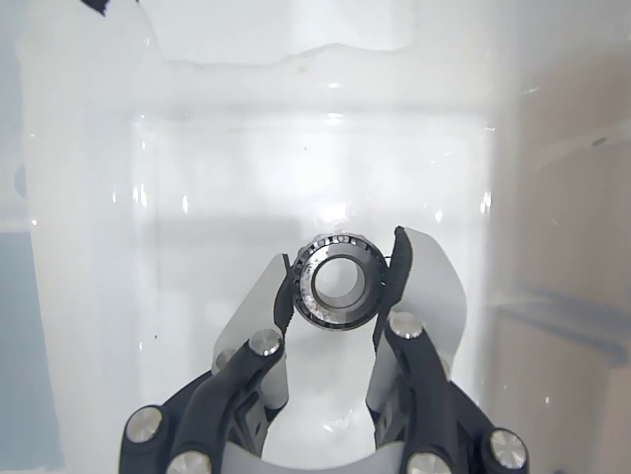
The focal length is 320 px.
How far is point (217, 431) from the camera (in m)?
0.065
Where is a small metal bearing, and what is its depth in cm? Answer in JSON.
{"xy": [344, 312], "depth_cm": 12.3}
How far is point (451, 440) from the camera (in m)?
0.062
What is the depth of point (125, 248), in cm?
14.7
